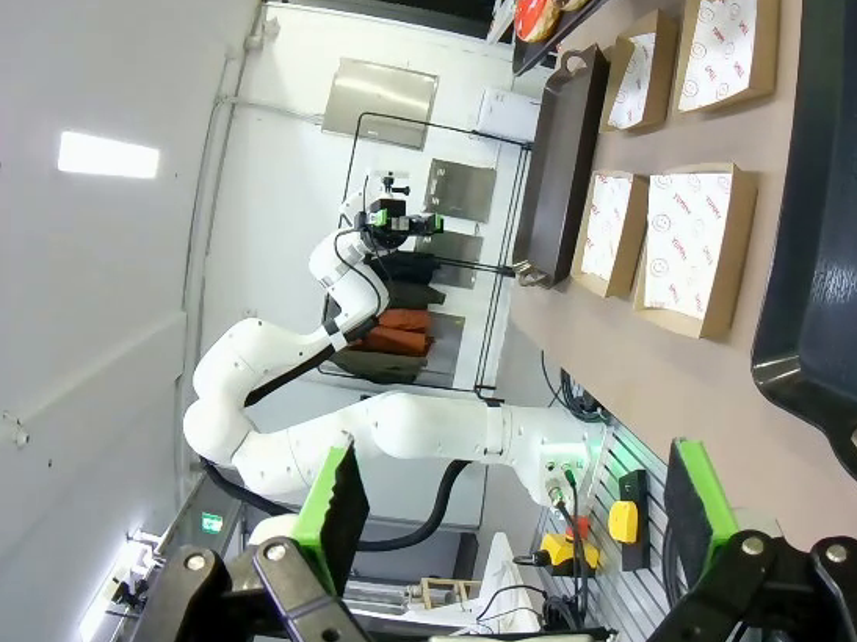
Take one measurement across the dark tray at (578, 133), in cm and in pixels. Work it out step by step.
Real size ≈ 40.1 cm
Edges: (538, 283), (581, 52)
Apparent size = √((581 − 538)² + (283 − 52)²) = 235 px
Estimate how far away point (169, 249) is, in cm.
345.8
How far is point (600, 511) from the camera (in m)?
0.89
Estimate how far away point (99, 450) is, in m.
2.65
